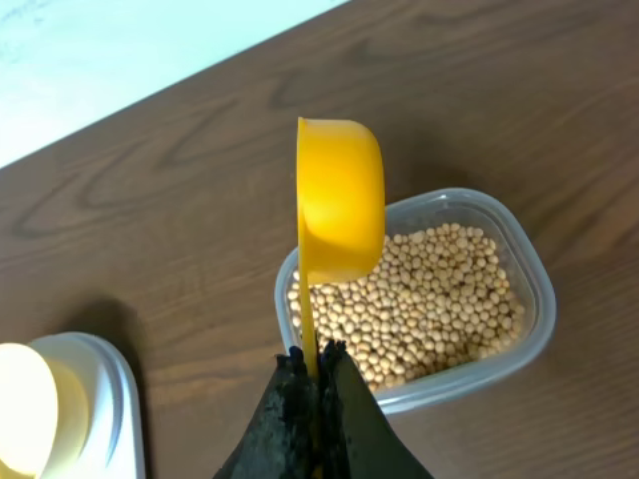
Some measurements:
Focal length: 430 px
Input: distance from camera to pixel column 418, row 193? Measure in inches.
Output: Approximately 14.5 inches.
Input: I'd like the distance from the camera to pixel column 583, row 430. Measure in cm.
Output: Maybe 27.7 centimetres.
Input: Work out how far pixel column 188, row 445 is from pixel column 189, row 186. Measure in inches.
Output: My estimate is 9.4 inches.
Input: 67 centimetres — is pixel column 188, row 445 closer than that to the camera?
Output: Yes.
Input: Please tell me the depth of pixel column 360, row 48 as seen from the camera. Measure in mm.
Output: Roughly 447 millimetres from the viewpoint.
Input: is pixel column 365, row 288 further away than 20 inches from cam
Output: No.
